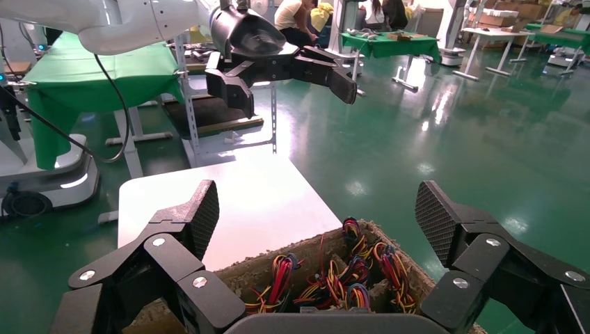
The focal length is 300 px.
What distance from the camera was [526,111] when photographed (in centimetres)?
325.1

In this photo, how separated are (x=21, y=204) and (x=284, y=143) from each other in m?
1.710

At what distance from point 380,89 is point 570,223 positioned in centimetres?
239.3

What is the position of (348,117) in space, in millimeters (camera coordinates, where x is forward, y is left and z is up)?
(3033, -518, 530)

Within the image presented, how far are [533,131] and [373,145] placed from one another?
1.642 metres

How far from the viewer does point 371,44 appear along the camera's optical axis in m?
3.201

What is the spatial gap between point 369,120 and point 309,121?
58.8cm

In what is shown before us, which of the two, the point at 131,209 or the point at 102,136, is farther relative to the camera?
the point at 102,136

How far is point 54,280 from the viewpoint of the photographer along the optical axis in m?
1.332

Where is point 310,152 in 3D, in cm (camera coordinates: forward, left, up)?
(246.5, -11.0, 14.8)

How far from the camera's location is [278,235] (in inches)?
31.48

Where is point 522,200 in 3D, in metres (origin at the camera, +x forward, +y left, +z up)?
(2.002, -1.500, -0.198)

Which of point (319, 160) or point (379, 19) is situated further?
point (379, 19)

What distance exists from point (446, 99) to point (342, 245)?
355.9 cm

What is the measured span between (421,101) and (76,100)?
10.529 ft

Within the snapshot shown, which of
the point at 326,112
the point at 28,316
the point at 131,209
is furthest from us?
the point at 326,112

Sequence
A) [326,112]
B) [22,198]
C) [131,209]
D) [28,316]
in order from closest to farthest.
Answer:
[131,209], [28,316], [22,198], [326,112]

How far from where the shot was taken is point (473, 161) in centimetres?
239.4

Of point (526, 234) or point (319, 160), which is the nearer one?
point (526, 234)

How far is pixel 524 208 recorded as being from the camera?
1940 millimetres

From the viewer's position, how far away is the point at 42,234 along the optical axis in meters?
1.554

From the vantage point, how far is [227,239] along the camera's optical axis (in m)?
0.784

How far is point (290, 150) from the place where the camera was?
247.1 cm
